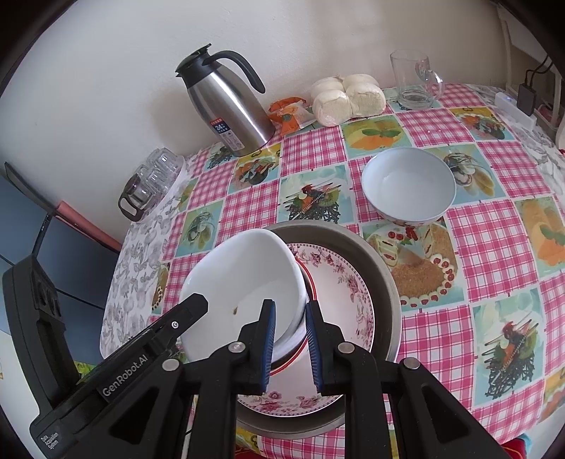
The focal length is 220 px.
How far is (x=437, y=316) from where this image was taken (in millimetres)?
184

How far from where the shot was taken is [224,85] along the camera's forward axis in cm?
33.2

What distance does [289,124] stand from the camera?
1.323 ft

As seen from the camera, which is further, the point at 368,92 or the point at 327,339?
the point at 368,92

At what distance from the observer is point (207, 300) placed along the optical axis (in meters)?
0.17

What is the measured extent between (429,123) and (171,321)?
471 millimetres

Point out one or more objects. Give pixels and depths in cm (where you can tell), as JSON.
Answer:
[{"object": "floral plate", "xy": [339, 282], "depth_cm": 21.5}, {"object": "steel thermos jug", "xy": [226, 106], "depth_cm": 36.2}, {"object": "large white bowl", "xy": [247, 279], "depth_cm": 17.4}, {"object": "glass mug", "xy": [415, 81]}, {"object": "smaller white bowl", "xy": [408, 184], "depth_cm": 23.2}, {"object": "metal basin", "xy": [381, 268], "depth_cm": 18.1}]

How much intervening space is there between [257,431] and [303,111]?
0.53 meters

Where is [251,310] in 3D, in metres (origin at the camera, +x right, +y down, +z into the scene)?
(-0.027, 0.048, 0.166)

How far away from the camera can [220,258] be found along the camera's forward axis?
177 millimetres

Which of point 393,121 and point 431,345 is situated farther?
point 393,121

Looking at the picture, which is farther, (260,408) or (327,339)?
(260,408)

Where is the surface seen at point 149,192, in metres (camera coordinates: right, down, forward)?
(-0.428, -0.177, 0.567)

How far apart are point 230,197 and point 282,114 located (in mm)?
213

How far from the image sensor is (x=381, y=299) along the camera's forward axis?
6.68 inches

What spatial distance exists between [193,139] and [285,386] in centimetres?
72.4

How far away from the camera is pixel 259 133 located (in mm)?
436

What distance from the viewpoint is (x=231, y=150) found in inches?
18.59
